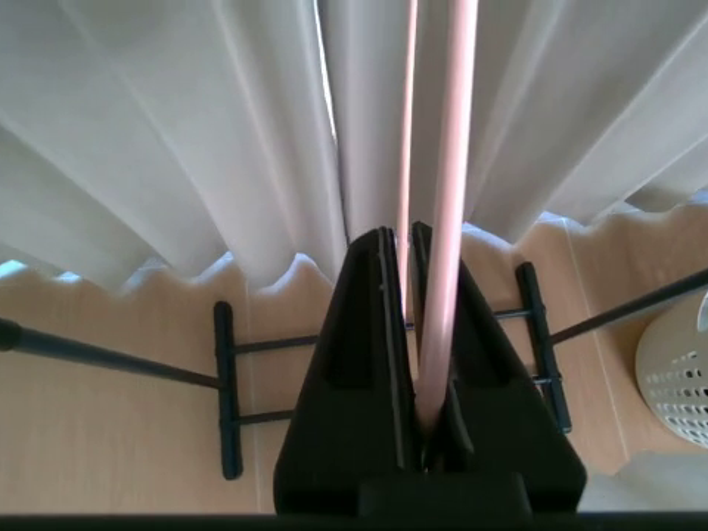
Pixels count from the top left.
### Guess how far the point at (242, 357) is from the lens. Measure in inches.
About 45.8 in from the camera.

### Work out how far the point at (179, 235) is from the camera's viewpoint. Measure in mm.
Around 975 mm.

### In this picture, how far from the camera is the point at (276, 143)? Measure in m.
0.733 m or so.

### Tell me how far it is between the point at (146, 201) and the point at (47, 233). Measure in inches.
That's roughly 9.1 in.

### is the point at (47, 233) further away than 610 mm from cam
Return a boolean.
True

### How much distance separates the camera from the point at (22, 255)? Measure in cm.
The point at (22, 255) sits about 105.5 cm away.

